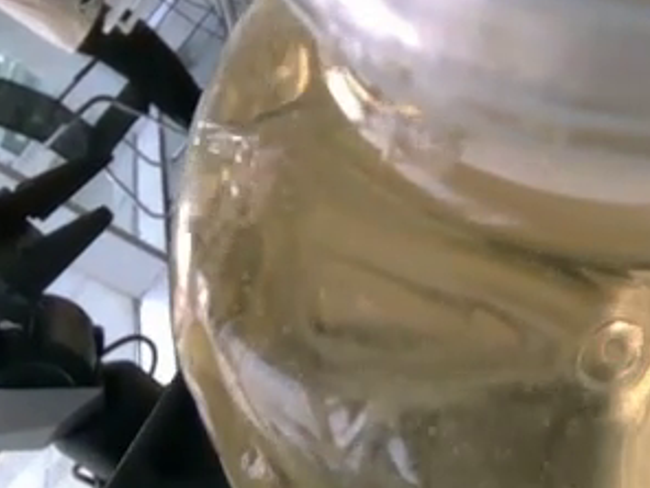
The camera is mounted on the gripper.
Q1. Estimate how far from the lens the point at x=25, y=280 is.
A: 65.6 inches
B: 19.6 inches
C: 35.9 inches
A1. B

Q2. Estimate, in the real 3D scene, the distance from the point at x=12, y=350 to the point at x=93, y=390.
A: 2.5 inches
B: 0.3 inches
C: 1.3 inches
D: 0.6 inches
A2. A

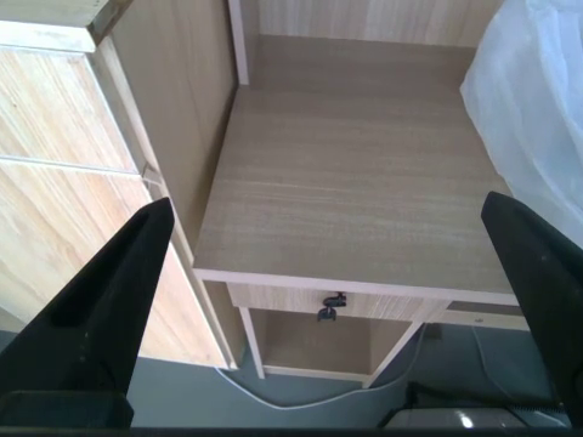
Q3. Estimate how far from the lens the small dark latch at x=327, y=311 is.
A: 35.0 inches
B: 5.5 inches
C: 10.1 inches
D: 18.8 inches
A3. D

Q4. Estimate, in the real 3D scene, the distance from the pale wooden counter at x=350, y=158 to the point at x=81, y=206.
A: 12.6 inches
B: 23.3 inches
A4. A

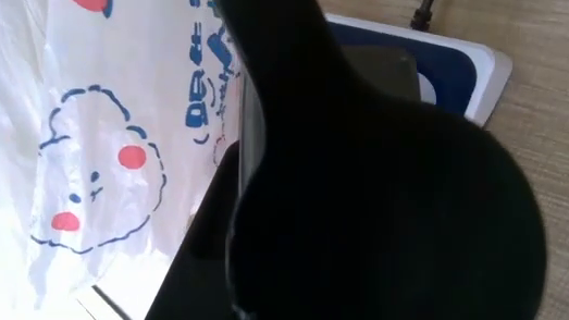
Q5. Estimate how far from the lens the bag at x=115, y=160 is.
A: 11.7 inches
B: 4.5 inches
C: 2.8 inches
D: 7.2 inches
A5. D

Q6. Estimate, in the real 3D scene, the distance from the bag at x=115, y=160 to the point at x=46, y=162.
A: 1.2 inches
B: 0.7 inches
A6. A

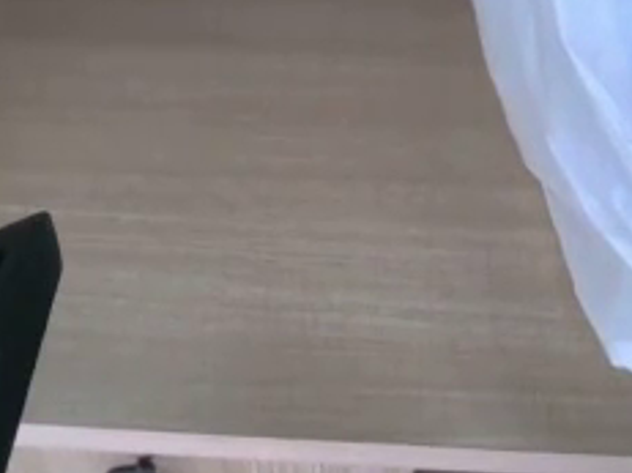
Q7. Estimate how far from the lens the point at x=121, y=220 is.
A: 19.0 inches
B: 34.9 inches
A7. A

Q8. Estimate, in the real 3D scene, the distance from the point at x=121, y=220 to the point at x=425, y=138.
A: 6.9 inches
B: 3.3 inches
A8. A

